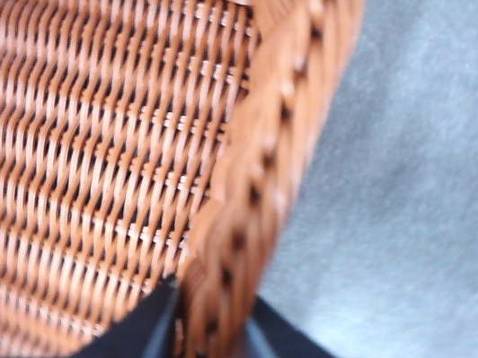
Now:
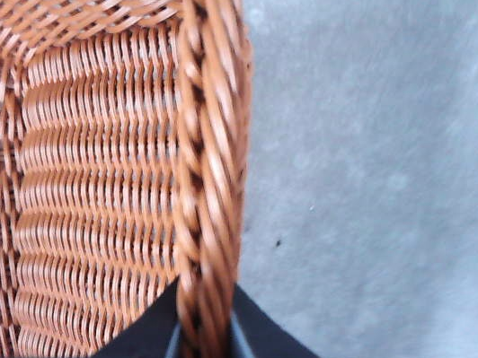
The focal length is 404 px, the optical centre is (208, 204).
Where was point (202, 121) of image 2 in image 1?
moved
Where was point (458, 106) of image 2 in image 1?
[468, 265]
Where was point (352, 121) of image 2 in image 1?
[284, 276]
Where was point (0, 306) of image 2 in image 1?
out of view
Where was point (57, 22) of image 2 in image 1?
out of view
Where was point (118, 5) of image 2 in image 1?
out of view
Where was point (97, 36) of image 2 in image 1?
out of view
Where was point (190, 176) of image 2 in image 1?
moved
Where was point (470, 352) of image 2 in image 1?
out of view
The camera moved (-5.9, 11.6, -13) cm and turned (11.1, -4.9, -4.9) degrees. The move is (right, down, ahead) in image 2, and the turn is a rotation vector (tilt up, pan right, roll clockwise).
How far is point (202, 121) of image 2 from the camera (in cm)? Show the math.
Same point in image 1: it moved, so can't triangulate
Depth ≈ 8.9 cm
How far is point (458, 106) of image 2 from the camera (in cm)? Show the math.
Same point in image 1: (468, 265)
Lens distortion: small
Corrected for the turn = (468, 265) rotated by (-11.1, 4.9, 4.9) degrees = (527, 382)
Parallax in y = 382 − 106 = 276 px
Pixels from centre = 382 − 204 = 178 px
Depth = (focal length × move down − pixels from centre × move ahead) ÷ parallax = (404 × 11.6 − 178 × (-13)) ÷ 276 = (4686.4 − (-2314)) ÷ 276 = 7000.4 ÷ 276 = 25.4 cm
